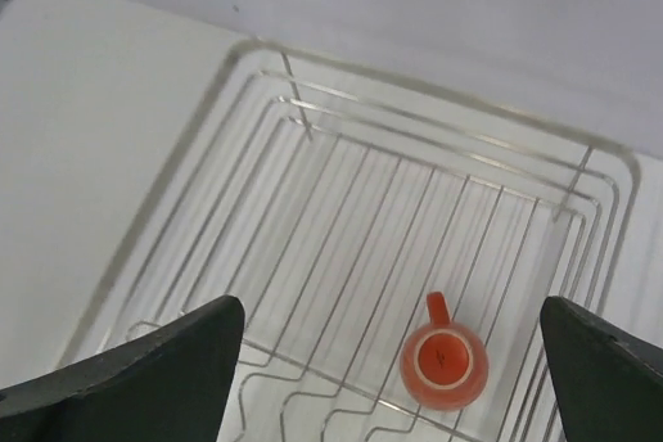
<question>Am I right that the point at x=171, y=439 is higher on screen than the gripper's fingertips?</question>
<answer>No.</answer>
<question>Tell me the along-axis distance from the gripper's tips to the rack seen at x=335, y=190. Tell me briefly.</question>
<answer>24.4 cm in the pointing direction.</answer>
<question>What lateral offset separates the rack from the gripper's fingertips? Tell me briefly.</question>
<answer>5.6 cm left to line up with the rack.</answer>
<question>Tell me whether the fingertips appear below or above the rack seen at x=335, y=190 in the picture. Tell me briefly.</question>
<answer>The fingertips appear below the rack seen at x=335, y=190 in the picture.</answer>
